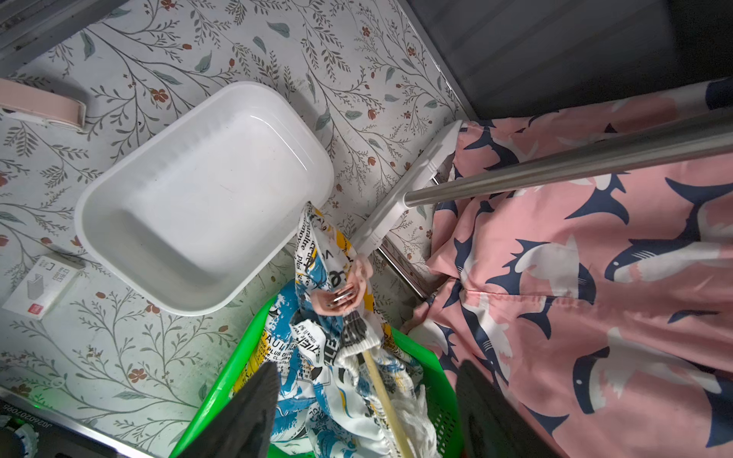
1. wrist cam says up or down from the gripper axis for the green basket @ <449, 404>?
Down
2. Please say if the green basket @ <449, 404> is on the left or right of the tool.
Right
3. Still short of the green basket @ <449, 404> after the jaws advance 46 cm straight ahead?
No
